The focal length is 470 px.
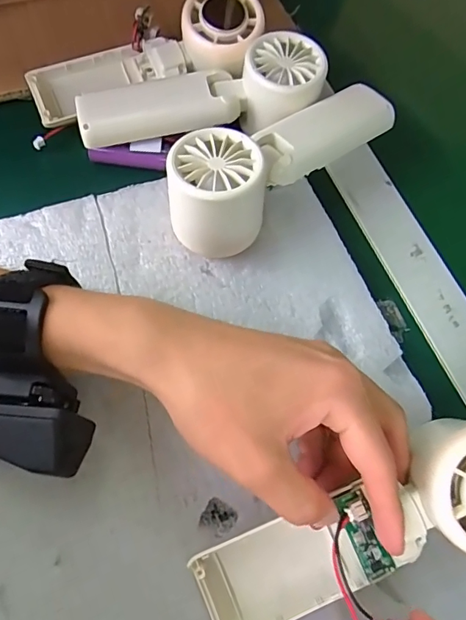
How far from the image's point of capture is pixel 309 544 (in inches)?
8.92

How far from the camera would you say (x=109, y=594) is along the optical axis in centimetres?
22.3

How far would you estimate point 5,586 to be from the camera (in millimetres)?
219

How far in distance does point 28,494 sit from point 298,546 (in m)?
0.137

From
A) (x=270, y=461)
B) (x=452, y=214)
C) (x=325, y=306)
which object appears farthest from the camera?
(x=452, y=214)

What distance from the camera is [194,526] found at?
0.240 metres

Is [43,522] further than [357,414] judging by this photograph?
Yes

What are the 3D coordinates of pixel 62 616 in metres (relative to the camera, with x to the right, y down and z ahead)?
(-0.079, 0.142, 0.217)

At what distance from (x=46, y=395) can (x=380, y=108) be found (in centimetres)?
27.1

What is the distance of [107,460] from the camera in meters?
0.247

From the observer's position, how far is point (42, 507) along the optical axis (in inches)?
9.26

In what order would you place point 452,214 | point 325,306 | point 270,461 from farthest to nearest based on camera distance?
1. point 452,214
2. point 325,306
3. point 270,461

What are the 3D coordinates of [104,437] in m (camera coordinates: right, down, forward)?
(-0.069, 0.068, 0.251)

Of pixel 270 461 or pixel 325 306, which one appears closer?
pixel 270 461

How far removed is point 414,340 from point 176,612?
0.667 ft

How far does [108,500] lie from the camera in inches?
9.43

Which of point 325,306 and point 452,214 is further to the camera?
point 452,214

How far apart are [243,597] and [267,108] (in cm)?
28.3

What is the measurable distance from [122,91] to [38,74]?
66 mm

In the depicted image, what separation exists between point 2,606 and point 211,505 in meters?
0.105

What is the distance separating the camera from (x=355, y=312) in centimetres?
28.9

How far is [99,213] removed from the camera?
0.990ft

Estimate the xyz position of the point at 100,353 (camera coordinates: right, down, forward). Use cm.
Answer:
(-5.5, 1.8, 19.3)
